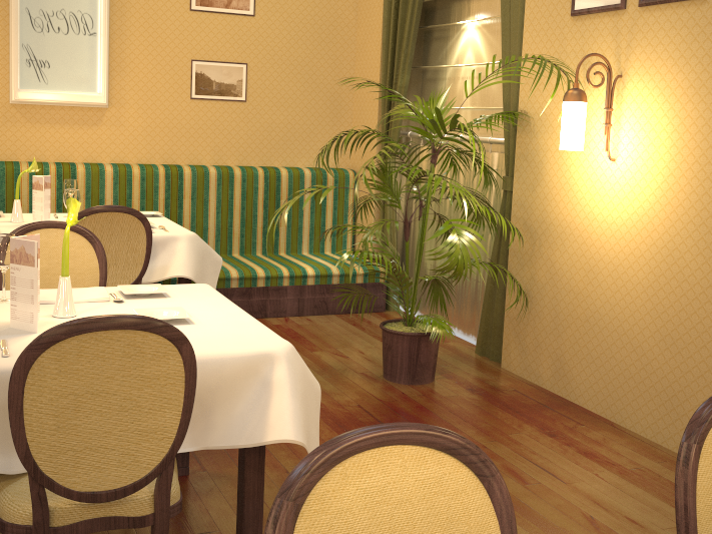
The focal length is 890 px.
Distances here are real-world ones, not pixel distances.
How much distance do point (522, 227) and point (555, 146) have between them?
0.54 m

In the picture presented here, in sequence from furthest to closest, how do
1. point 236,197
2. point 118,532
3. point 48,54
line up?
1. point 236,197
2. point 48,54
3. point 118,532

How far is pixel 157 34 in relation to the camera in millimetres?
6452

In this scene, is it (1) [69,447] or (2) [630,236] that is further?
(2) [630,236]

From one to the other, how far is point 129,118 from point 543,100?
3.15m

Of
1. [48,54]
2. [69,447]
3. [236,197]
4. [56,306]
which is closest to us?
[69,447]

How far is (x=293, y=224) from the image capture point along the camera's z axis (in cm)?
695

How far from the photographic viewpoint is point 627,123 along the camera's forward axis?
168 inches

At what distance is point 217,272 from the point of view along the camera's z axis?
16.7ft

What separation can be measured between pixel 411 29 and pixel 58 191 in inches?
108

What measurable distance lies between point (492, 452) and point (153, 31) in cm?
412

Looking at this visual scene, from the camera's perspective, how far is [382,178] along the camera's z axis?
485 centimetres

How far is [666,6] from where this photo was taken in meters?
3.99

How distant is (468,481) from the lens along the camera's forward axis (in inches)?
56.6

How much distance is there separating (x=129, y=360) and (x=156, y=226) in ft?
10.2

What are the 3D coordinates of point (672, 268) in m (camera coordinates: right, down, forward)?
(1.43, 0.00, 4.03)

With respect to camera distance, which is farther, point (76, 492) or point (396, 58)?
point (396, 58)

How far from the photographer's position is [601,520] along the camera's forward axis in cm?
332

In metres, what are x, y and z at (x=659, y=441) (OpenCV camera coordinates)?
(1.40, 0.80, 4.15)

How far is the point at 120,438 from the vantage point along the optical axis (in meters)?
2.17

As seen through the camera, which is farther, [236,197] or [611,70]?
[236,197]

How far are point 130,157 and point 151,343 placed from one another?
4675 millimetres

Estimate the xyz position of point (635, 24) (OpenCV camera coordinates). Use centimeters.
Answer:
(133, -115, 418)
